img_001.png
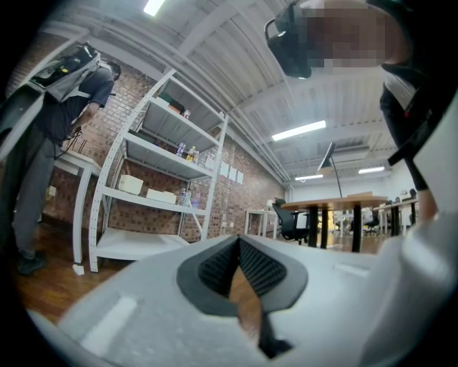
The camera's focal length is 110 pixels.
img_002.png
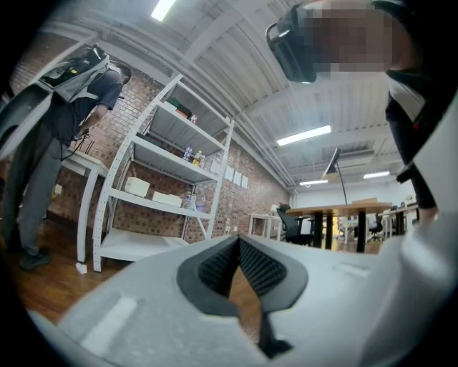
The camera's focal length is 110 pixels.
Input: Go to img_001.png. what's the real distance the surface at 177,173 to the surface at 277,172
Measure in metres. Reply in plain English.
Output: A string stretched from the surface at 177,173 to the surface at 277,172 would measure 3.96 meters.
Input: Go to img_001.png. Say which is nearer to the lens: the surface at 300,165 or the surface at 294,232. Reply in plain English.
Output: In the comparison between the surface at 300,165 and the surface at 294,232, the closer to the camera is the surface at 294,232.
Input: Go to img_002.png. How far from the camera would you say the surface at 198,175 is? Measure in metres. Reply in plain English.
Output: Relative to the camera, the surface at 198,175 sits at a depth of 1.16 meters.
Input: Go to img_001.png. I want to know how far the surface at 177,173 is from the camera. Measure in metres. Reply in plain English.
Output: The camera's distance to the surface at 177,173 comes out to 1.32 meters.
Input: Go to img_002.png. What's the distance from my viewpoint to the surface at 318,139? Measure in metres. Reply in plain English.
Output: The estimated depth of the surface at 318,139 from the camera is 2.34 meters.
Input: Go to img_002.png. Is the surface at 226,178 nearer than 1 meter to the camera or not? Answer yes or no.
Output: no
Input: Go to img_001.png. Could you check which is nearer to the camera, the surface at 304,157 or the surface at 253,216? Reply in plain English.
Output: In the depth comparison of the surface at 304,157 and the surface at 253,216, the closer one is the surface at 253,216.
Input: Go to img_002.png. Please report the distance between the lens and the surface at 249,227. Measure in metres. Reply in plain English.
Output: Measured from the camera, the surface at 249,227 is 2.30 meters away.
